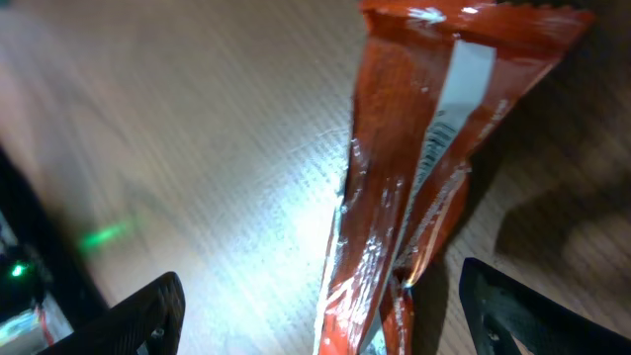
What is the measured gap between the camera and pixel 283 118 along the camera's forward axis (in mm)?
133

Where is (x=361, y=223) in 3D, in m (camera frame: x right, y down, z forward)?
(0.013, 0.013, 0.092)

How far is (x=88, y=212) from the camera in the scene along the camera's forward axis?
26.5cm

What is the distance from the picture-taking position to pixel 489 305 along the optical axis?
8.1 cm

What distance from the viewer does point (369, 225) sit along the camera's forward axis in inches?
3.59

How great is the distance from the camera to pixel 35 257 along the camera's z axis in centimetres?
30.7

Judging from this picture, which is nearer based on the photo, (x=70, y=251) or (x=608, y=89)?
(x=608, y=89)

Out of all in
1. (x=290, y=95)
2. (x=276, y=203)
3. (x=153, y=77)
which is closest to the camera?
(x=290, y=95)

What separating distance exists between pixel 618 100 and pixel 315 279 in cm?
12.3

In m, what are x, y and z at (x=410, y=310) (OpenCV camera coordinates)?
(0.032, 0.045, 0.109)

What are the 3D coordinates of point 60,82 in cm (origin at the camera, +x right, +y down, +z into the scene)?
(-18.2, -6.8, 22.4)

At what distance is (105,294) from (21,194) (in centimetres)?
14.4

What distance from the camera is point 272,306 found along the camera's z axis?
0.568ft

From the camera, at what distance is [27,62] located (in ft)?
0.796

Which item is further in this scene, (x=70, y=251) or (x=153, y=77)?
(x=70, y=251)

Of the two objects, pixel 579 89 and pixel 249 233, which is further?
pixel 249 233

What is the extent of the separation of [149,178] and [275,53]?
0.126 m

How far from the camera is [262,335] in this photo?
0.186m

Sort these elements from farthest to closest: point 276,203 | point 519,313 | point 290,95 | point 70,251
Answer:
1. point 70,251
2. point 276,203
3. point 290,95
4. point 519,313

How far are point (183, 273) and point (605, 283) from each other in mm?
211

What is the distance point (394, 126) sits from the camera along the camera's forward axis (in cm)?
8.1

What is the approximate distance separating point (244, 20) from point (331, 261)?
0.100 m
